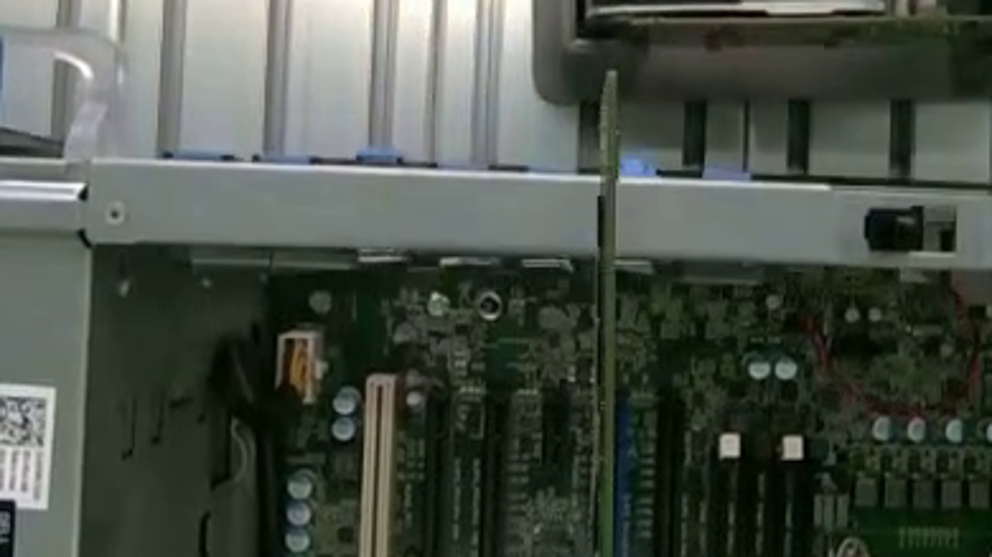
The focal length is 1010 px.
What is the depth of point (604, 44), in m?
0.338
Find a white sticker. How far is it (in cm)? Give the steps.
Position in the image: (26, 408)
Edge pixels: (17, 504), (25, 385)
Span in the image = √((25 − 17)² + (504 − 385)²) = 119 px
Real span ≈ 2.5 cm
Depth = focal length × real span / span in the image = 1010 × 2.5 / 119 = 21.2 cm
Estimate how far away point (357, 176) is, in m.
0.207
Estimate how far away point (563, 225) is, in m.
0.209
